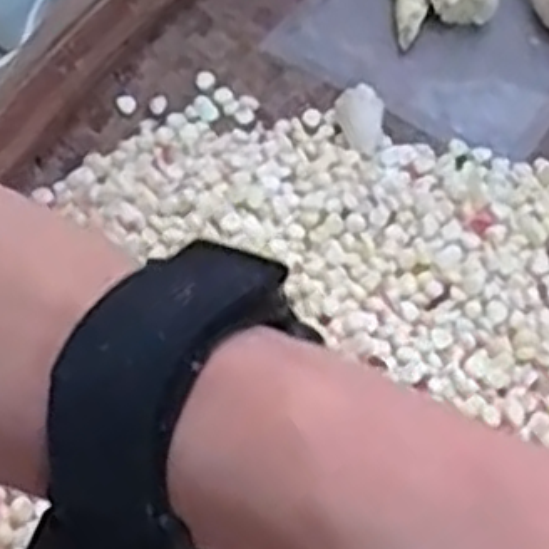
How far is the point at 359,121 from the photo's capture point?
558 millimetres

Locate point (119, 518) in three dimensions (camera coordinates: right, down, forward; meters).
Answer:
(-0.027, 0.042, 0.180)

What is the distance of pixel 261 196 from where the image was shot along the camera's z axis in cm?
51.9

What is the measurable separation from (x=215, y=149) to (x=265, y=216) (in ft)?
0.183

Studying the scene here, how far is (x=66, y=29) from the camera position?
1.752 feet

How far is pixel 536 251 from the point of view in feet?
1.696

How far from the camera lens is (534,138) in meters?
0.586

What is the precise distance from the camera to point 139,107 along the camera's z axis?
573mm

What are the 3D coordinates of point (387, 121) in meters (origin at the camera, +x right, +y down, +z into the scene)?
(0.059, -0.080, 0.574)

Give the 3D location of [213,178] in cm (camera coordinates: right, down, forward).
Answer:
(-3.0, -4.6, 52.1)

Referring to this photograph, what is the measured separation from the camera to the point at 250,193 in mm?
518

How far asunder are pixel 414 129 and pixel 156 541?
0.430 meters

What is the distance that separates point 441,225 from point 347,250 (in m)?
0.049

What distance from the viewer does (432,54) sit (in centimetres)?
61.2

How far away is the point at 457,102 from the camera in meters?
0.591
